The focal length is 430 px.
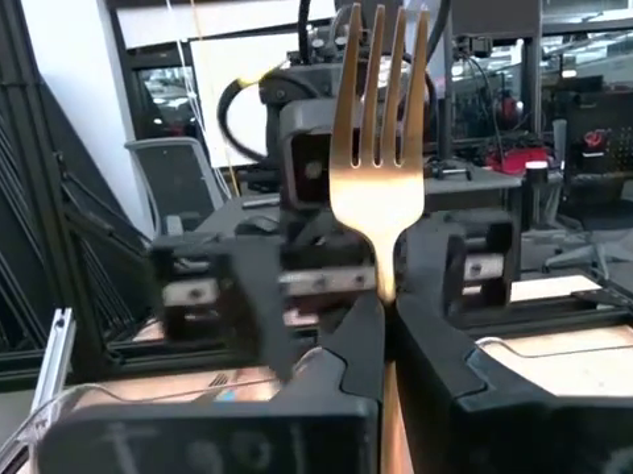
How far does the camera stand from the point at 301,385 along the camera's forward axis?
62 millimetres

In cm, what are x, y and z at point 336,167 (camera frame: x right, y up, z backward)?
(0.6, 1.9, -11.8)

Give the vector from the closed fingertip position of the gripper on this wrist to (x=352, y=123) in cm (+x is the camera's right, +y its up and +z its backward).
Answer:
(-0.9, 5.0, -1.1)

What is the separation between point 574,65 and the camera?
321.0 centimetres

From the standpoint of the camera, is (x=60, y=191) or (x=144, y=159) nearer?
(x=60, y=191)

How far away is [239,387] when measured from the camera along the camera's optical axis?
0.526 metres

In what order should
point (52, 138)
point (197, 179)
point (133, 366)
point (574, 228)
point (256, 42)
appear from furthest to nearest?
point (256, 42) > point (574, 228) > point (197, 179) > point (133, 366) > point (52, 138)

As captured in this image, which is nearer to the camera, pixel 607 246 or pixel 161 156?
pixel 161 156

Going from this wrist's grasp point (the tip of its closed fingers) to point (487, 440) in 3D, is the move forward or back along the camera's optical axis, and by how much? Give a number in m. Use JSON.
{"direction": "back", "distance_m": 0.062}

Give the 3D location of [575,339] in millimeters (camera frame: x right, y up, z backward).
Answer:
(344, -136, -537)

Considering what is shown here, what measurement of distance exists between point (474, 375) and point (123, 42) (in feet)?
12.807

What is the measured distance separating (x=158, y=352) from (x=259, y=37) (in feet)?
9.378

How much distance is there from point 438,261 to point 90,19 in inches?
146.14

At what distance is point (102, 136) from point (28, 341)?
149.6cm

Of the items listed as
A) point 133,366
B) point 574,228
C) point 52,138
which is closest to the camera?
point 52,138

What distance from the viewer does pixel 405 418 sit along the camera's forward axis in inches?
3.33

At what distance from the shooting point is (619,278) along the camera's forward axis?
2.645 meters

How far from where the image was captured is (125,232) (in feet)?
1.852

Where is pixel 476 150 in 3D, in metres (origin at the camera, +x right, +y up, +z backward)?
(1.103, 0.593, -2.846)

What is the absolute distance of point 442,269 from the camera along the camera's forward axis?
0.197 meters

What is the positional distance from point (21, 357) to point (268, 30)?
9.720 ft

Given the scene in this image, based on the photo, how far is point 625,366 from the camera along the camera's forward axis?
466 millimetres

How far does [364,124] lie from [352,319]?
56 millimetres

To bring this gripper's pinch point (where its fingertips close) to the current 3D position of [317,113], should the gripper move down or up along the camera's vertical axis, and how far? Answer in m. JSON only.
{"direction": "up", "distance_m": 0.081}

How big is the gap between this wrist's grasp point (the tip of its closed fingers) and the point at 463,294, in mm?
129

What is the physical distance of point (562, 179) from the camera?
209.4 centimetres

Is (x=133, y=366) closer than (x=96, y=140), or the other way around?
(x=133, y=366)
